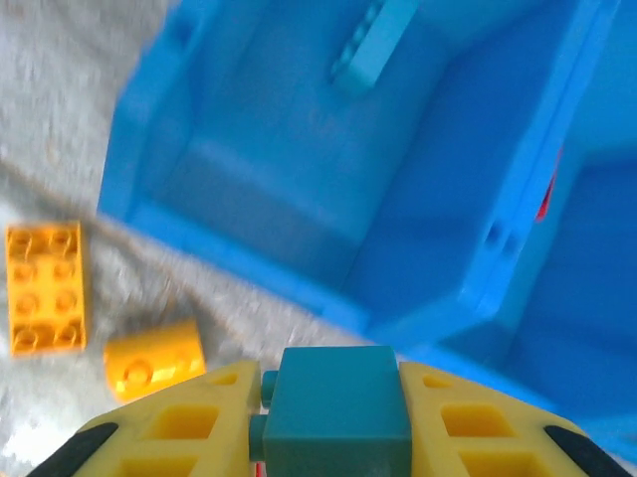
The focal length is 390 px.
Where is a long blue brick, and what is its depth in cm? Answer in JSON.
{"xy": [373, 45], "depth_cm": 22.9}
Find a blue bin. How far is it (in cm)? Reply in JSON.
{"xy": [249, 254], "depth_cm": 18.6}
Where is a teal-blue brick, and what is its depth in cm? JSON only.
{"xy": [334, 383], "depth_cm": 7.8}
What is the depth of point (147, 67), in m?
0.12
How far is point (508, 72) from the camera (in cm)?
21.2
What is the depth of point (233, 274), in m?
0.19
